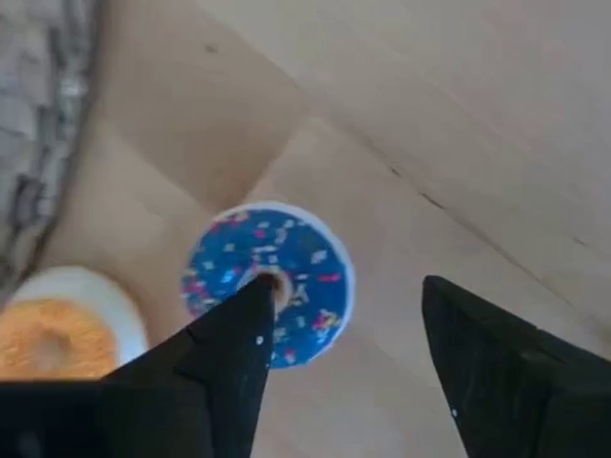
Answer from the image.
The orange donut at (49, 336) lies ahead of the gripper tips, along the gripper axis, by 1.1 cm.
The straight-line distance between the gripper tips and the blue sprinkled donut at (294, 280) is 1.8 cm.
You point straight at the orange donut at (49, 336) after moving 9.5 cm left and 2.0 cm down.
